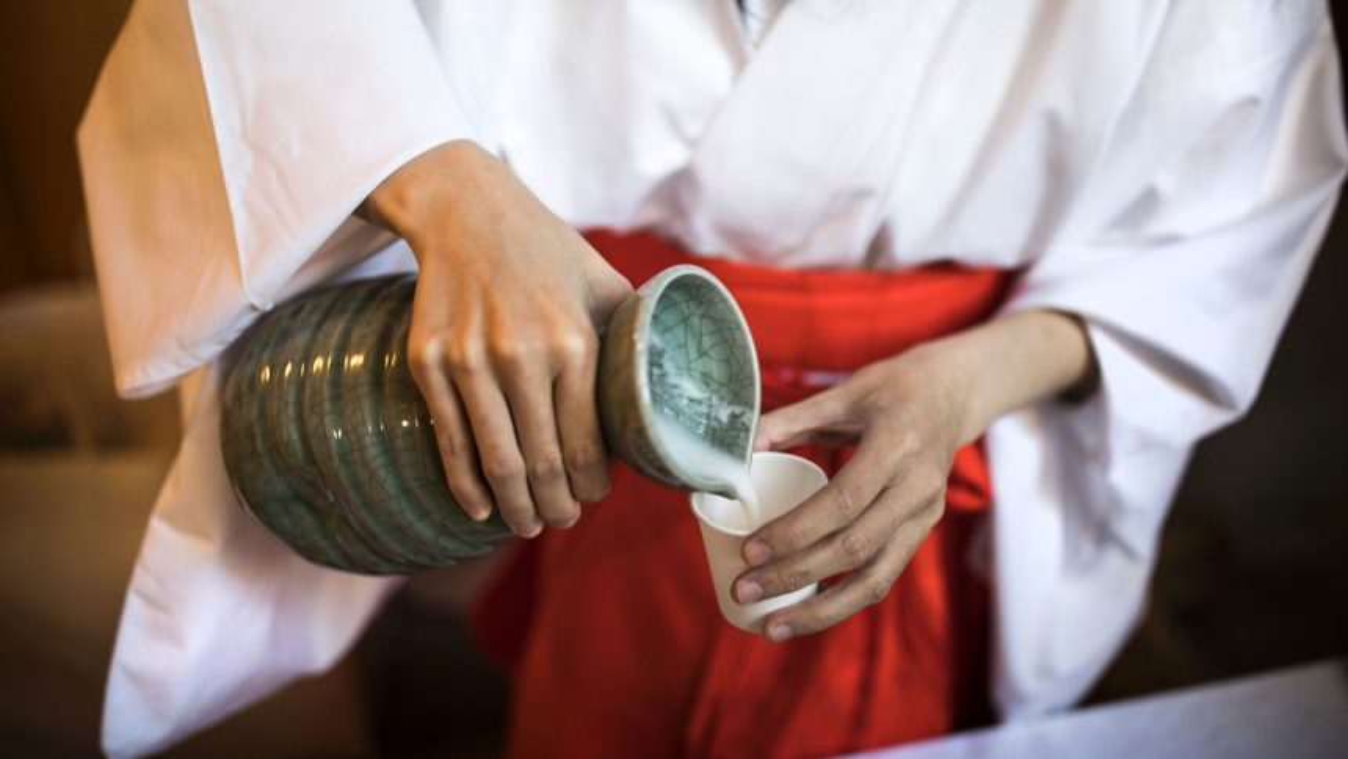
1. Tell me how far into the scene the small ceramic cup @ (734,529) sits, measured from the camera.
61.5 cm
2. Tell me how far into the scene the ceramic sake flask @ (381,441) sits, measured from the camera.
59.5 cm
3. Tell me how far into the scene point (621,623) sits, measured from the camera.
83.2 cm
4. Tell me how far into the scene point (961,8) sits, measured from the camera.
67.6 cm
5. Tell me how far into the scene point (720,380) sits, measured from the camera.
61.3 cm
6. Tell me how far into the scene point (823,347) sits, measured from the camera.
74.6 cm
